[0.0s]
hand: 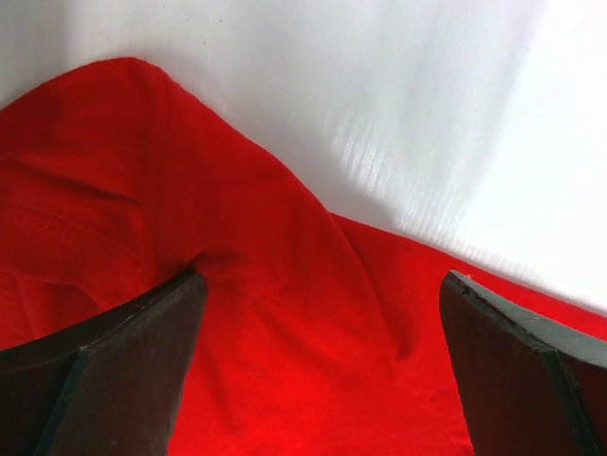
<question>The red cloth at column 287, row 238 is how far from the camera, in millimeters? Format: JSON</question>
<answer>{"result_mm": 142}</answer>
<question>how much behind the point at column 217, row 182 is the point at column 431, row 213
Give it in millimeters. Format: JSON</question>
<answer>{"result_mm": 39}</answer>
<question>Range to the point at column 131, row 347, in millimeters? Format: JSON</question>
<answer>{"result_mm": 97}</answer>
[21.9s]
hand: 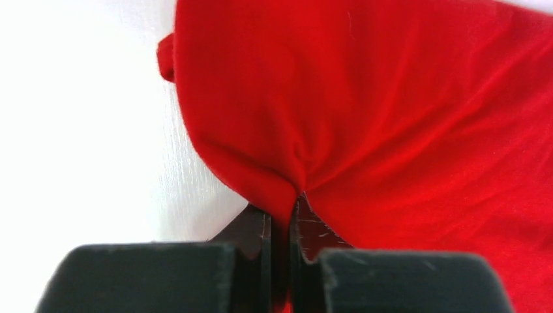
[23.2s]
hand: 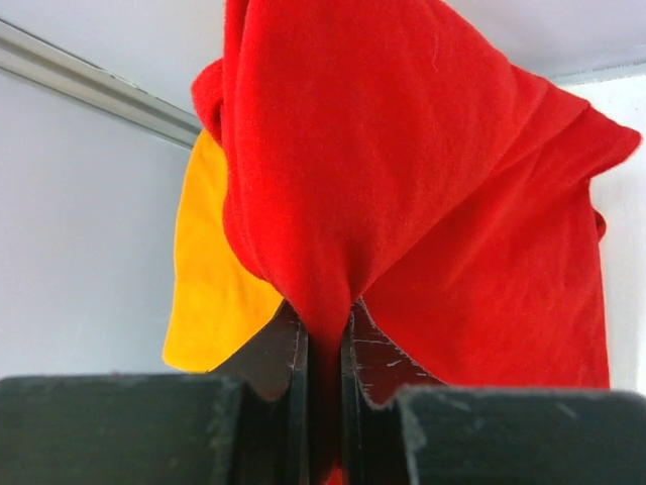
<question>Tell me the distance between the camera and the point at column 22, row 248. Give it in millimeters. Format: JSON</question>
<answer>{"result_mm": 381}</answer>
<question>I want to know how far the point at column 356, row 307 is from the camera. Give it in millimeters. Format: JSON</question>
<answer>{"result_mm": 125}</answer>
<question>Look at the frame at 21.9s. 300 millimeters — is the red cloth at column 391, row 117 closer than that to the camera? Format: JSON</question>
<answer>{"result": true}</answer>
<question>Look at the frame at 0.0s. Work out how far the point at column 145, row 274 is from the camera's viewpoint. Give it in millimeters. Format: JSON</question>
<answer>{"result_mm": 133}</answer>
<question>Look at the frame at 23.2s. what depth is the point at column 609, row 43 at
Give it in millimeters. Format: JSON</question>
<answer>{"result_mm": 268}</answer>
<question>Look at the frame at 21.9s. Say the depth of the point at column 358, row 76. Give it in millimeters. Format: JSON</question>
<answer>{"result_mm": 126}</answer>
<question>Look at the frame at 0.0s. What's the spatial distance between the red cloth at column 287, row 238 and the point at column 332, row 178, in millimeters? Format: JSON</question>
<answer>{"result_mm": 29}</answer>
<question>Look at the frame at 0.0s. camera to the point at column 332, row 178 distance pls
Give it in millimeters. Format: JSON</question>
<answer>{"result_mm": 151}</answer>
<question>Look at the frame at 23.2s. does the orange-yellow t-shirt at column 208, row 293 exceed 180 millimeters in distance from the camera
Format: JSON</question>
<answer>{"result": true}</answer>
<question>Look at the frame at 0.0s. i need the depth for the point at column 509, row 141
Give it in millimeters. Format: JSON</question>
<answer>{"result_mm": 164}</answer>
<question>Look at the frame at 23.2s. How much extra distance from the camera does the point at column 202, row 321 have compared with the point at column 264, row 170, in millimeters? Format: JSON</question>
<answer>{"result_mm": 230}</answer>
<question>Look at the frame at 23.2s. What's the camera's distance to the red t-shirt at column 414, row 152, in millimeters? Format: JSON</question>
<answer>{"result_mm": 136}</answer>
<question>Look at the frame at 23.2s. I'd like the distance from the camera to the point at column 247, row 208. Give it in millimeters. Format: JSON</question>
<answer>{"result_mm": 127}</answer>
